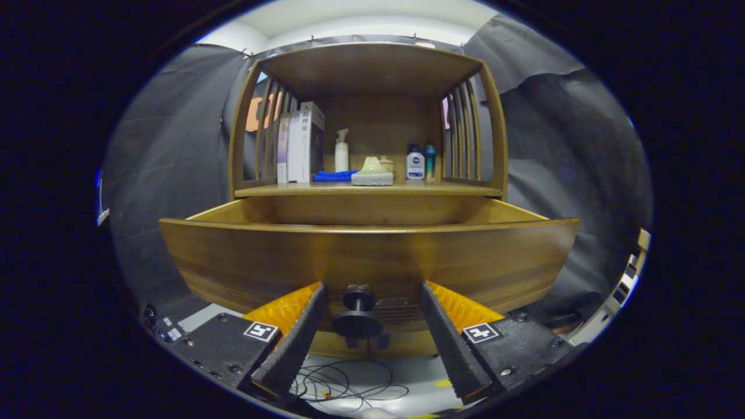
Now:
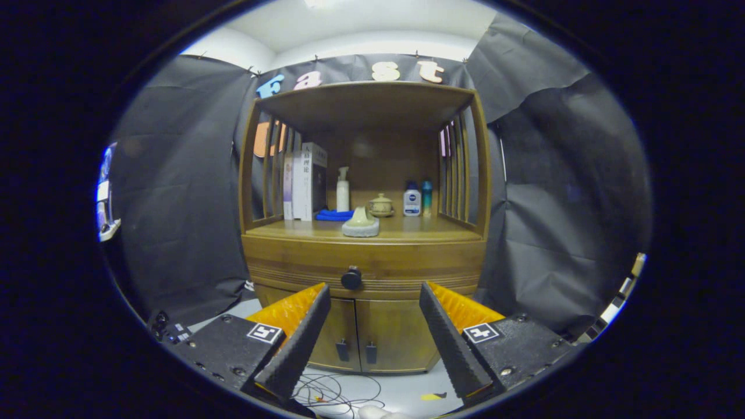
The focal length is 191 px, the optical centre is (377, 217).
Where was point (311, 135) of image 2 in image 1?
[308, 101]
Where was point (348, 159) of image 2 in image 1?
[347, 124]
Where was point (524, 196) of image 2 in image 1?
[522, 171]
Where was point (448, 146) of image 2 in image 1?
[452, 113]
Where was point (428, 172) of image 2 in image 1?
[431, 138]
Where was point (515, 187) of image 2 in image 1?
[514, 162]
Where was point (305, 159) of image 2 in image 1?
[303, 117]
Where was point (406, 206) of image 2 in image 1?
[409, 169]
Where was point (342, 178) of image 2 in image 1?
[341, 140]
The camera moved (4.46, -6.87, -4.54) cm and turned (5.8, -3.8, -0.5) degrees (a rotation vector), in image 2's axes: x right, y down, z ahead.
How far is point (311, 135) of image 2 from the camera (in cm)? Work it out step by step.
Same point in image 1: (308, 101)
Lens distortion: too large to triangulate
Depth ≈ 65.9 cm
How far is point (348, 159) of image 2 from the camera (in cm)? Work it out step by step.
Same point in image 1: (347, 124)
Lens distortion: too large to triangulate
Depth ≈ 67.2 cm
